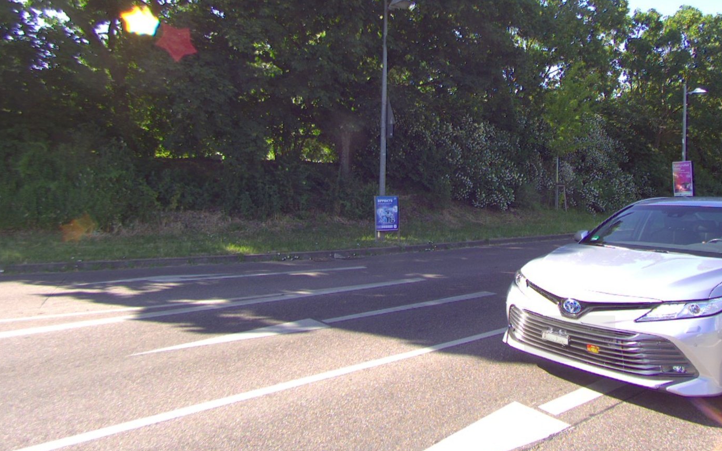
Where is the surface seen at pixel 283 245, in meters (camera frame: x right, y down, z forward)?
(-1.74, 0.43, 12.04)

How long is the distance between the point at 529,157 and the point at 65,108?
17.1 metres

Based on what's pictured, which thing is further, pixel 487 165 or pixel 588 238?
pixel 487 165

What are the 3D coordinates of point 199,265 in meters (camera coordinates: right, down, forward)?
(-3.10, 0.73, 10.36)

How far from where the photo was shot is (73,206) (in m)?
12.3

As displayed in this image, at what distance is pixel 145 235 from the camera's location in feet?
40.8

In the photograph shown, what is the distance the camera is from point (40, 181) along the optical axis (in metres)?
12.3

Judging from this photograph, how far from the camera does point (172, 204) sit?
1392 cm

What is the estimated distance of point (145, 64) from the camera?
1151cm

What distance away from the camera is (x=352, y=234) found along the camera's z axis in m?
14.2

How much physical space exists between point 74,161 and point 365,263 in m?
8.07

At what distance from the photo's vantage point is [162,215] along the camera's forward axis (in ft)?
44.0

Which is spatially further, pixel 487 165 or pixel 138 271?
pixel 487 165

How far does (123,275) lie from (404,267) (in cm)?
493

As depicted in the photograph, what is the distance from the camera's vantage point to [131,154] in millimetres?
14473

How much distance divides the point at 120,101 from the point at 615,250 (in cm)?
1543

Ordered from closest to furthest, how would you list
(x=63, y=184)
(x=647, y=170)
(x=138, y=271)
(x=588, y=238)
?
(x=588, y=238)
(x=138, y=271)
(x=63, y=184)
(x=647, y=170)

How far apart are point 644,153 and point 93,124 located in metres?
31.6

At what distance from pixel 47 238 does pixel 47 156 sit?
8.18ft

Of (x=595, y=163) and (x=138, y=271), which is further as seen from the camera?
(x=595, y=163)

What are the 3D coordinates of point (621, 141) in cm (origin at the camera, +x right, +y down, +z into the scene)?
(1471, -456, 2818)

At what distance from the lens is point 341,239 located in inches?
519

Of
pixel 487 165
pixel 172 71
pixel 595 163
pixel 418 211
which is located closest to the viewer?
pixel 172 71
